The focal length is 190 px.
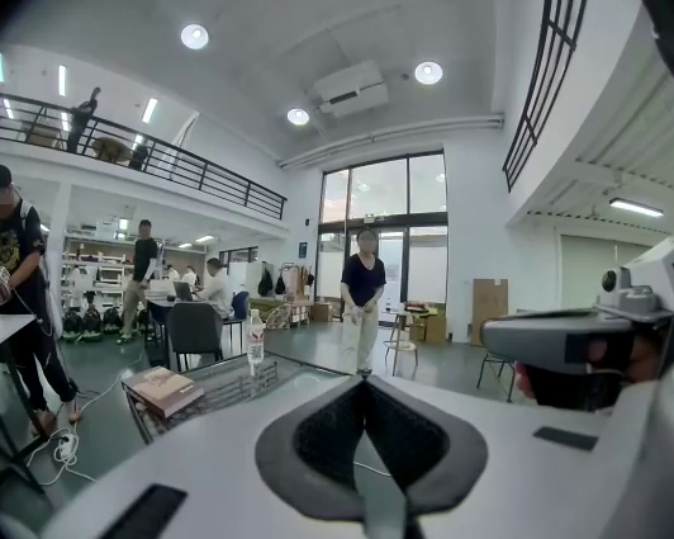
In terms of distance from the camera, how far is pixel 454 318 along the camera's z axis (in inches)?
130.32

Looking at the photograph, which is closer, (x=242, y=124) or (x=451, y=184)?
(x=451, y=184)

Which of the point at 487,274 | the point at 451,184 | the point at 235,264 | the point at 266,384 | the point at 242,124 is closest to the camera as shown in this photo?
the point at 266,384

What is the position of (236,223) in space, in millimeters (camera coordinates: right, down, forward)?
(-2412, -1107, 4350)

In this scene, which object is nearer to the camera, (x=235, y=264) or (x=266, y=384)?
(x=266, y=384)

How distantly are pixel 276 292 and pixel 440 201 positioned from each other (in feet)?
15.166

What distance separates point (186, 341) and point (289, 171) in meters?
5.953

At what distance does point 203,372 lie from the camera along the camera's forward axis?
59.2 cm

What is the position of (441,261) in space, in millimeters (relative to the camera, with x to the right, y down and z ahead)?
(2267, -192, 3810)

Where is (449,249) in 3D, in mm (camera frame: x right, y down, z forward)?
(2295, -450, 3552)

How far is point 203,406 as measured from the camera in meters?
0.411

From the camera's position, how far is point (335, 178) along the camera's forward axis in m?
5.320

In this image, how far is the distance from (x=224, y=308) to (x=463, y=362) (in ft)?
11.231

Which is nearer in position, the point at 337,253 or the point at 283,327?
the point at 283,327

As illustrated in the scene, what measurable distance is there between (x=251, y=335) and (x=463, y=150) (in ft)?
17.090

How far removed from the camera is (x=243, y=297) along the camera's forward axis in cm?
262.3

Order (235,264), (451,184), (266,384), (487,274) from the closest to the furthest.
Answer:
(266,384) < (487,274) < (451,184) < (235,264)

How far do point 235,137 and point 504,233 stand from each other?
259.71 inches

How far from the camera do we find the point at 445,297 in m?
3.668

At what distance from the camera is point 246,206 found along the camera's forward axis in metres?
4.673

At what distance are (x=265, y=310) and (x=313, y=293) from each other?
53.42 inches

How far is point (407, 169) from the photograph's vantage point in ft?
14.275

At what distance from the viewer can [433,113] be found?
11.276ft
